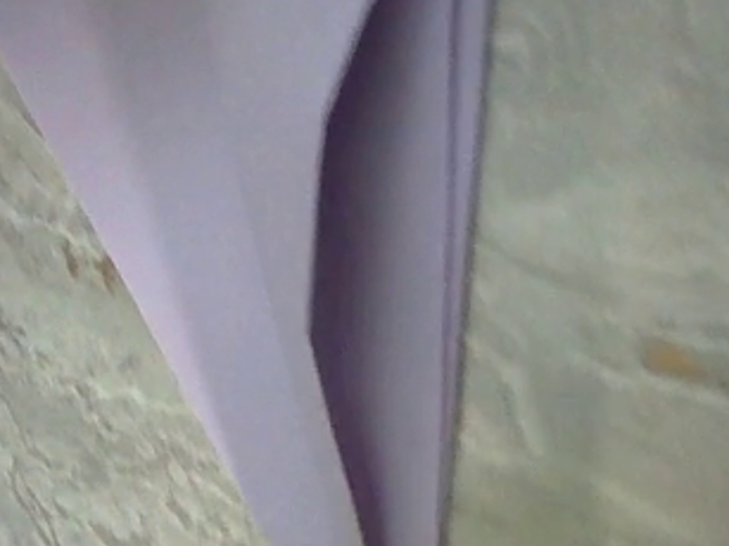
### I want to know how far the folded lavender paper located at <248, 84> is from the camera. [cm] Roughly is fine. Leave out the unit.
9

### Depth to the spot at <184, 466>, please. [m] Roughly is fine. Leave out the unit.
0.11

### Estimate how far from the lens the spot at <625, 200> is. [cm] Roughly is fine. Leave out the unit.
7

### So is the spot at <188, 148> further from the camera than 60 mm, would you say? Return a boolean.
True

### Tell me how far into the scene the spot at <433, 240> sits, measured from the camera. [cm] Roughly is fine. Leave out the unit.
8

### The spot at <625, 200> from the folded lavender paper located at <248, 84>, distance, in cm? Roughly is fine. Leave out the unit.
4

